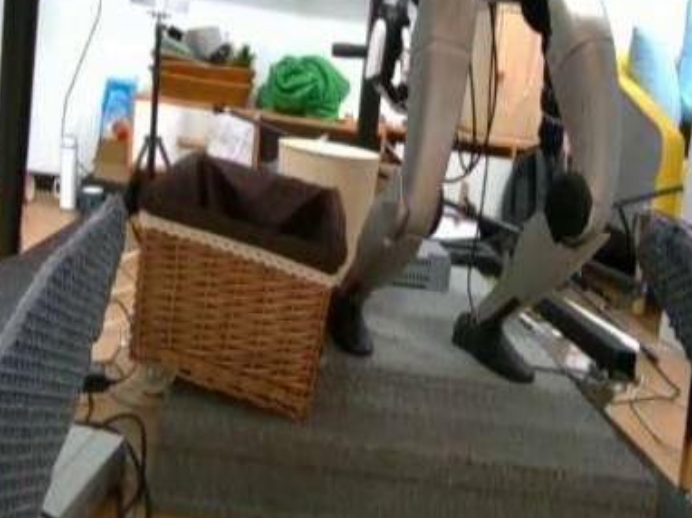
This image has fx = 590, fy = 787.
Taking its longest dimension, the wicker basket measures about 0.295 meters.
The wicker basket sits 0.896 meters from the camera.
